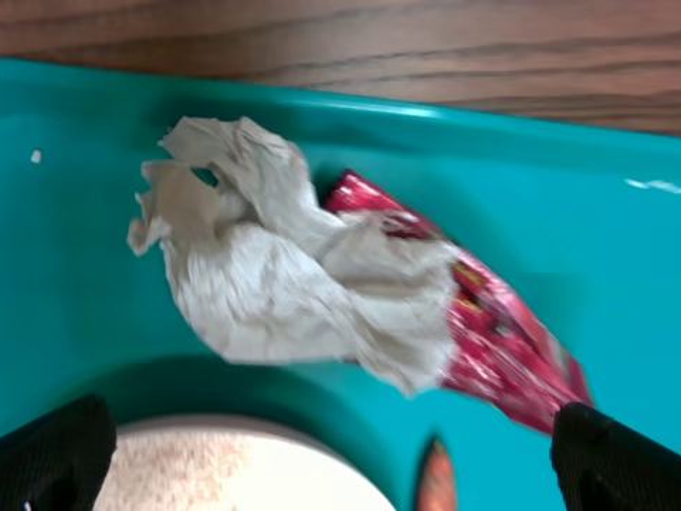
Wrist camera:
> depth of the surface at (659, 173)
Approximately 17.5 cm.
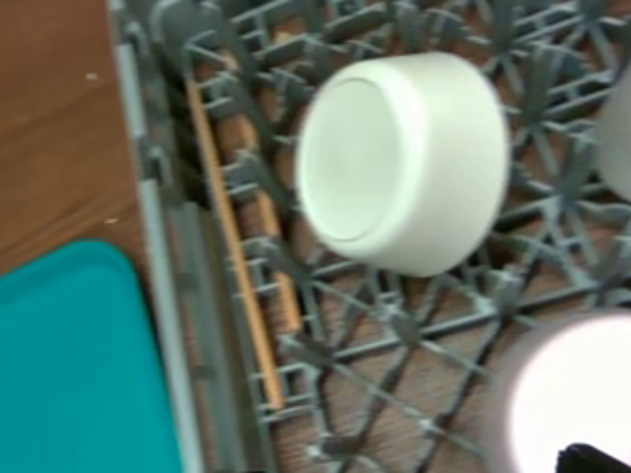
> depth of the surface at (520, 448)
Approximately 25.5 cm.
